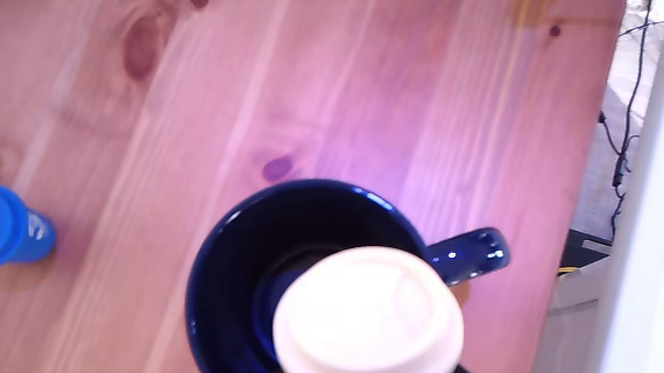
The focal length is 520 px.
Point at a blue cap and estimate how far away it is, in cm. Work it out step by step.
Location: (1, 226)
Edges: (13, 191), (13, 262)
Size in pixels = 262 − 191 = 71 px
True size ≈ 3.1 cm
Distance from the camera = focal length × true size ÷ size in pixels = 520 × 3.1 ÷ 71 = 22.7 cm
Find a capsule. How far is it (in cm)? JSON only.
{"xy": [367, 332], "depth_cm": 9.6}
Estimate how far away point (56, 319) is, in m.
0.26
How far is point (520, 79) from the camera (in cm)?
27.9
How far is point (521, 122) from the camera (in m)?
0.28
